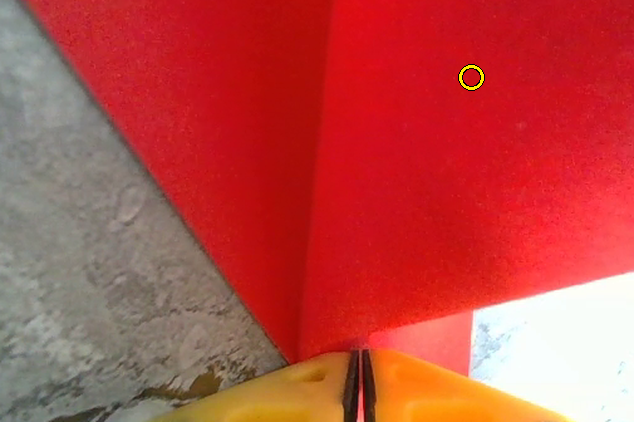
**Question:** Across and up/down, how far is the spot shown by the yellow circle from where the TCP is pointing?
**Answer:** right: 1.6 cm, up: 5.6 cm

